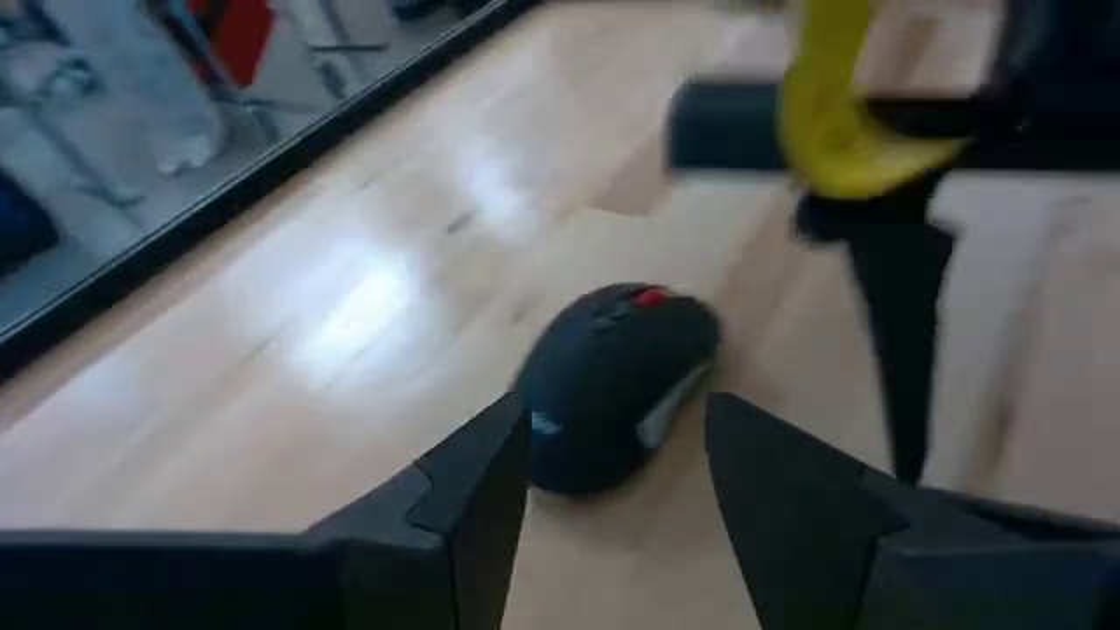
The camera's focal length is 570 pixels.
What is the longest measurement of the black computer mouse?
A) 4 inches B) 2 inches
A) 4 inches

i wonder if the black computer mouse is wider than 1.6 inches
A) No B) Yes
B) Yes

